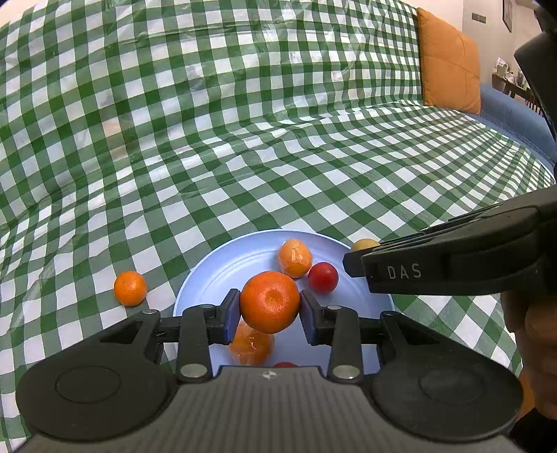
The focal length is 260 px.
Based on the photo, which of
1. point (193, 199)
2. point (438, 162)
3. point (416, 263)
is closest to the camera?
point (416, 263)

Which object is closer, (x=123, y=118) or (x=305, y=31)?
(x=123, y=118)

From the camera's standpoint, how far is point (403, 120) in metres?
0.635

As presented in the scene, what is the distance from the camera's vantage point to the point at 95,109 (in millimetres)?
355

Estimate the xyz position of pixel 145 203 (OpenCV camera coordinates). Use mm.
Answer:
(-193, -44, 364)

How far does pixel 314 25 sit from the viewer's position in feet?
1.611

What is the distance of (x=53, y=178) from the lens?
354 millimetres

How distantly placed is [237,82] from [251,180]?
25.4cm

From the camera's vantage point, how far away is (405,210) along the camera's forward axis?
35.2 centimetres

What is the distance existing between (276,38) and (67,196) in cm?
55.1

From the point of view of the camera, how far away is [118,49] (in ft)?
1.044

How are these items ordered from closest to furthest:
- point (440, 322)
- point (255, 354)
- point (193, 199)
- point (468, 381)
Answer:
point (468, 381) → point (255, 354) → point (440, 322) → point (193, 199)

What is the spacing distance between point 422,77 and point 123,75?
3.283ft

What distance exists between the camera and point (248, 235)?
0.282m

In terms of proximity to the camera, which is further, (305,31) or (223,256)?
(305,31)

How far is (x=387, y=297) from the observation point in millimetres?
221

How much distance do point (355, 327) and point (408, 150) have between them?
0.545 metres

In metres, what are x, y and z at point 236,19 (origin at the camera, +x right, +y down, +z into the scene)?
(-0.075, -0.451, 0.408)

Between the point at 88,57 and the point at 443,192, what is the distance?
677mm

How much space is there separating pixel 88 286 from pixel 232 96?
0.450 m

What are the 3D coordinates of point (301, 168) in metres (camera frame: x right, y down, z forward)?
(0.050, -0.105, 0.416)

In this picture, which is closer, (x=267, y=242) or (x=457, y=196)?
(x=267, y=242)

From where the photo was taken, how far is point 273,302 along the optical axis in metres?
0.139
